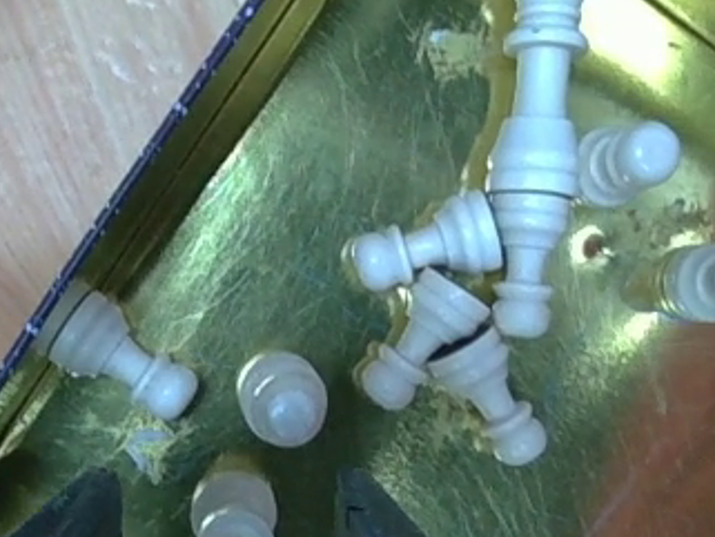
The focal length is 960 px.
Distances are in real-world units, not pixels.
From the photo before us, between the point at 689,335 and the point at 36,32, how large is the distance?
15.0cm

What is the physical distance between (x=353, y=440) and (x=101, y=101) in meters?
0.09

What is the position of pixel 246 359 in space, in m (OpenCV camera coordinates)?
(-0.023, 0.019, 0.196)

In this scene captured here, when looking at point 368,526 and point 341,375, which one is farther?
point 341,375

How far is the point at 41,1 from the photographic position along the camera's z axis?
0.20 m

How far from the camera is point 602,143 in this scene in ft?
0.64

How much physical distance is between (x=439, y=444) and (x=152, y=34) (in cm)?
10.4

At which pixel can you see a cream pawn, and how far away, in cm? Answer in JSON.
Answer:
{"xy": [232, 522], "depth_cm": 16.2}

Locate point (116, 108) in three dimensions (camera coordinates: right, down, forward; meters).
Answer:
(-0.050, -0.033, 0.198)

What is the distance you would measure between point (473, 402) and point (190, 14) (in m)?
0.10

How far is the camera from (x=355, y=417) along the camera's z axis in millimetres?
199

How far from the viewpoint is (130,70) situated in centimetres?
19.8

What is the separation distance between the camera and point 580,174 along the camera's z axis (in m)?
0.20

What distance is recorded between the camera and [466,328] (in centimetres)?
18.7

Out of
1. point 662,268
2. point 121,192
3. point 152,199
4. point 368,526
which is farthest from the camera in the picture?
point 662,268

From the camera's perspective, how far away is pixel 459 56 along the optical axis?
20.4cm

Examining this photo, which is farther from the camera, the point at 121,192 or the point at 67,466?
the point at 67,466

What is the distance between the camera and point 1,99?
0.19m
